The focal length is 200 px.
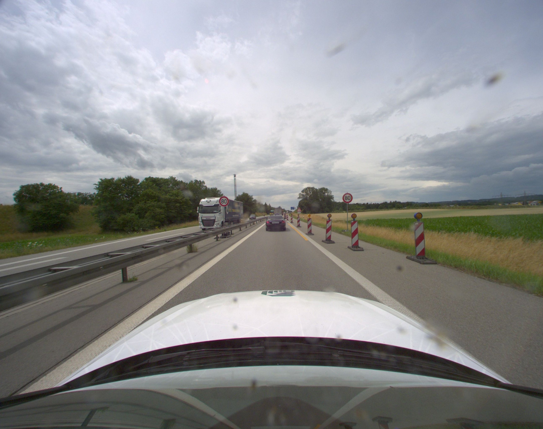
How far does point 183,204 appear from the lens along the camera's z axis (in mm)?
64958

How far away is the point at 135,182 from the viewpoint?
192 ft

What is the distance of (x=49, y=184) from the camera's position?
2168 inches

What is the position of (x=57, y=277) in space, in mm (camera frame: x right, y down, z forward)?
(-3521, 1021, 3277)

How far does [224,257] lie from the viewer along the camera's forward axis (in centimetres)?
721

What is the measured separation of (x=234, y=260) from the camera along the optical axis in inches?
265

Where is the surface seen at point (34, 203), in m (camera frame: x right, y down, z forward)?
(-59.63, -2.39, 50.31)

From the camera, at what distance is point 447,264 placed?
566 centimetres

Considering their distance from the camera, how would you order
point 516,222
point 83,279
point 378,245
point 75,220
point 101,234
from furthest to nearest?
point 75,220, point 101,234, point 516,222, point 378,245, point 83,279

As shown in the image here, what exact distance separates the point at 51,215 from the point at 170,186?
29334mm

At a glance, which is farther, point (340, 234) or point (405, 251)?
point (340, 234)

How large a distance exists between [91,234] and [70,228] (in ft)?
40.4

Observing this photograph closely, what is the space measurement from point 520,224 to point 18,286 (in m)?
38.3

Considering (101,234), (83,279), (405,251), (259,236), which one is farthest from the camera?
(101,234)

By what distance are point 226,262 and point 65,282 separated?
3.64 meters

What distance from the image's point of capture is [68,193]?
5539cm

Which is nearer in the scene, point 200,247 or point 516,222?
point 200,247

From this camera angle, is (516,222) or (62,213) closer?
(516,222)

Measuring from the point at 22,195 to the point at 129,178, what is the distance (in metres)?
22.5

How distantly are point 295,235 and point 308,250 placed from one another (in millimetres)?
5607

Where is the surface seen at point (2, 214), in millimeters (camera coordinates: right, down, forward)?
(-68999, 237, 51408)

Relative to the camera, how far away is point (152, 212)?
5037cm

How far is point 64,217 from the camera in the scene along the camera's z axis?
5224cm
